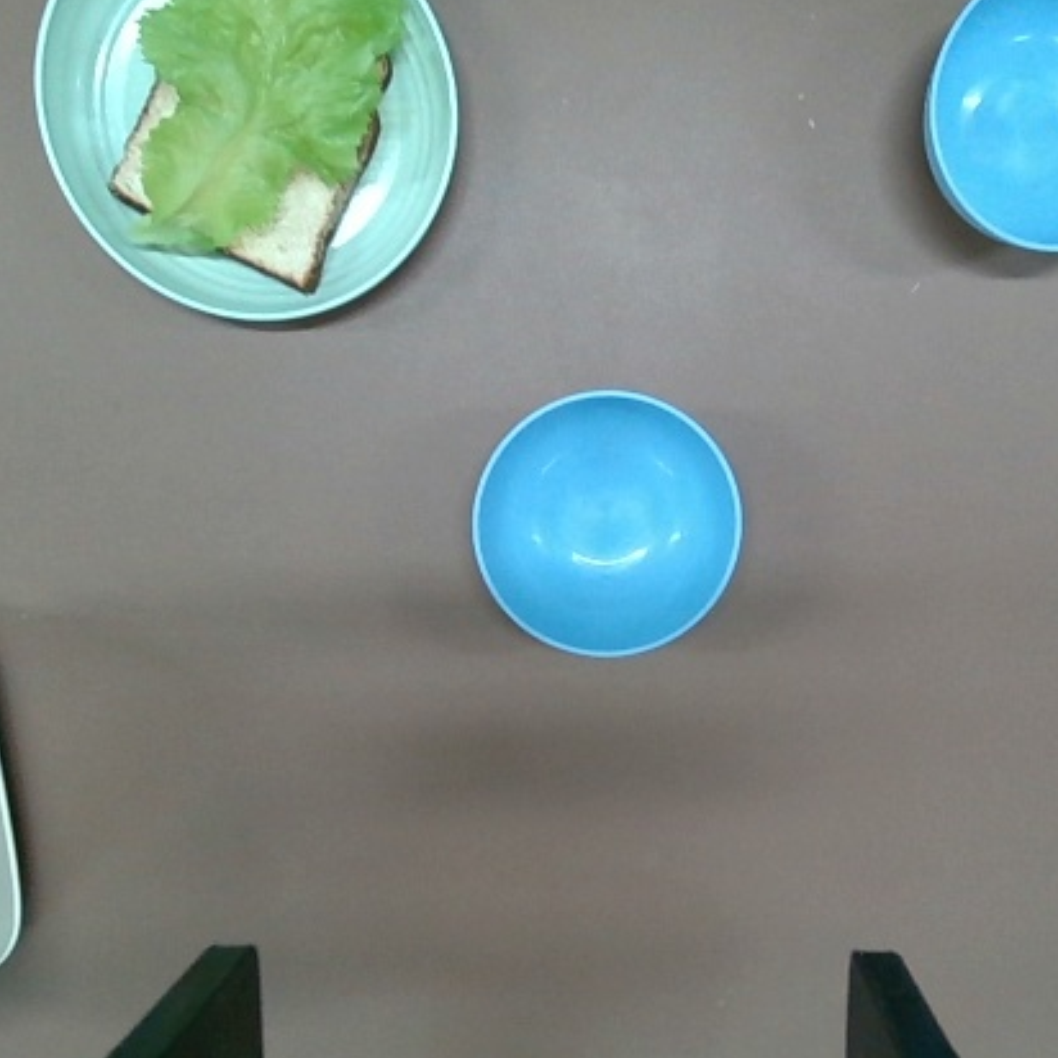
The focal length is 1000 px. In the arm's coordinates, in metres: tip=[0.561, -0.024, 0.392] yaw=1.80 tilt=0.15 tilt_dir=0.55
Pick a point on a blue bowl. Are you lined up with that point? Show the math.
Blue bowl: at (604, 514)
Spot straight below the gripper: (568, 551)
Offset right in the picture: about 0.020 m
Offset up in the picture: about 0.019 m
Picture right, in the arm's axes = (cos(yaw), sin(yaw)) = (cos(1.80), sin(1.80)) = (-0.227, 0.974)
Picture up, in the arm's axes = (-sin(yaw), cos(yaw)) = (-0.974, -0.227)
Move = offset right * picture right + offset up * picture up = 0.020 * (-0.227, 0.974) + 0.019 * (-0.974, -0.227) = (-0.023, 0.015) m
Goal = tip + move = (0.561, -0.024) + (-0.023, 0.015) = (0.538, -0.009) m
Length of the move = sqrt((-0.023)^2 + 0.015^2) = 0.027 m
Lined up (within 0.02 m)? 0.027 >= 0.02, so no
